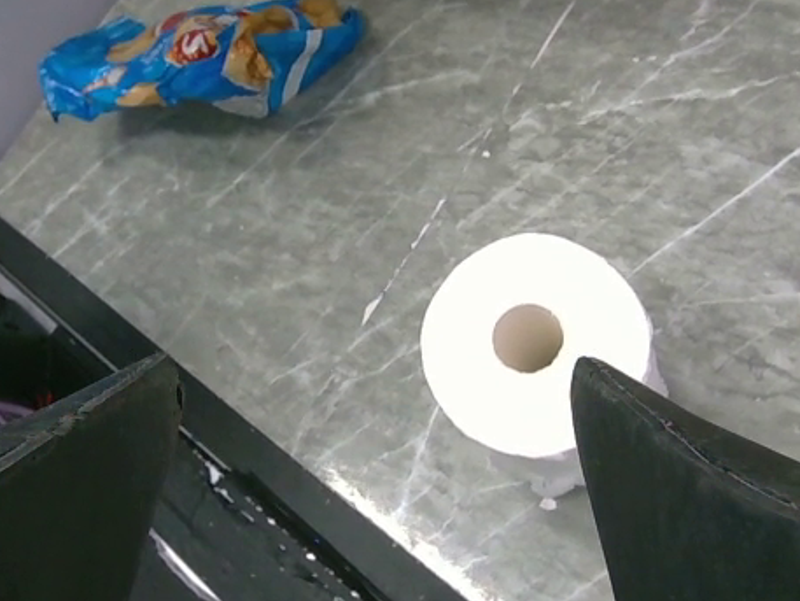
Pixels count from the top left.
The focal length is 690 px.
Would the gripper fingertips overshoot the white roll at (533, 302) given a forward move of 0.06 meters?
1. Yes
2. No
2
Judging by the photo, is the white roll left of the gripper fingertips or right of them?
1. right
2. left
1
